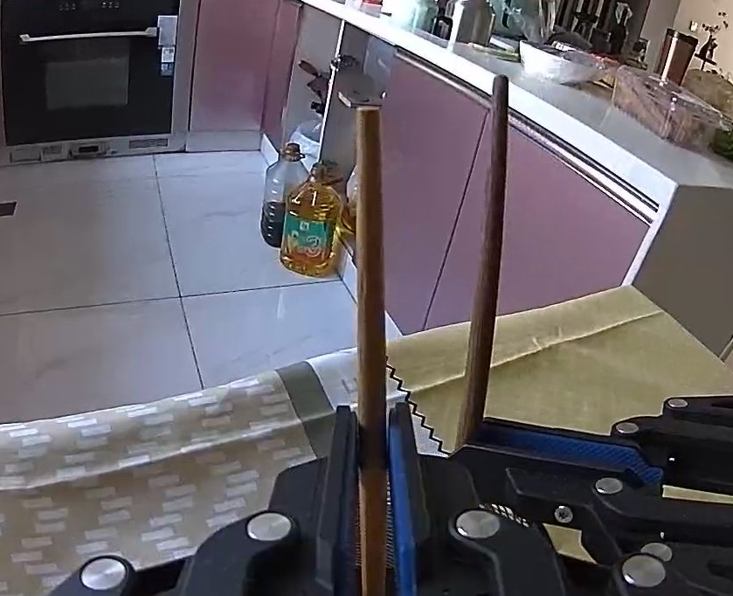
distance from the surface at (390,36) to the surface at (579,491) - 127 cm
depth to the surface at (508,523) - 8 cm
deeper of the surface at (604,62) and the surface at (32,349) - the surface at (32,349)
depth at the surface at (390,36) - 119 cm
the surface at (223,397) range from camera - 29 cm
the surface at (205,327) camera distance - 142 cm
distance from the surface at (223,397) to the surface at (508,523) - 24 cm
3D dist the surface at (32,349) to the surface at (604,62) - 150 cm
